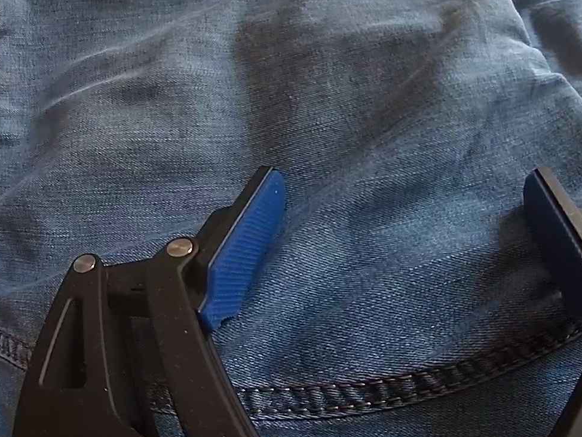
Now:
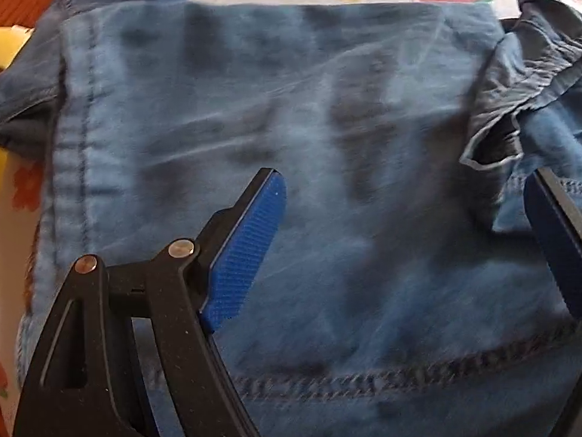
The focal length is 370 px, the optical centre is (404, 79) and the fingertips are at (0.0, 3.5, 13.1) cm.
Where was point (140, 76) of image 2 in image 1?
[43, 14]
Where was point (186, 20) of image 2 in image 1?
out of view
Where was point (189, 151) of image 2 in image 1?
[76, 91]
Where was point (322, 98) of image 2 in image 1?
[226, 29]
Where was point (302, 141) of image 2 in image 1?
[196, 77]
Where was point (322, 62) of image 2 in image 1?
out of view
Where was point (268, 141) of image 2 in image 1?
[155, 75]
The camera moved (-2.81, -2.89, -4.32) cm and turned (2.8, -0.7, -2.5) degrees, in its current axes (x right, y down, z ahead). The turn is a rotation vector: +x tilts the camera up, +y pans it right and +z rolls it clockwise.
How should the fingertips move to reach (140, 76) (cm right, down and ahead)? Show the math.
In image 1: (43, 14)
Lens distortion: too large to triangulate
Depth ≈ 15.1 cm
Right of the camera ≈ -13.2 cm
Down from the camera ≈ -0.1 cm
From the fingertips = (right, down, depth) - fingertips = (-13.2, -0.1, 15.1) - (0.0, 3.5, 13.1) = (-13.2, -3.6, 2.0) cm
Between the fingers? no
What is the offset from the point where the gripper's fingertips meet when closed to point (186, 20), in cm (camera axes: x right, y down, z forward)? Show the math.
In image 1: out of view, so can't triangulate
Depth ≈ 16.4 cm
Right of the camera ≈ -11.1 cm
Down from the camera ≈ -3.0 cm
From the fingertips = (right, down, depth) - fingertips = (-11.1, -3.0, 16.4) - (0.0, 3.5, 13.1) = (-11.1, -6.5, 3.3) cm
Between the fingers? no
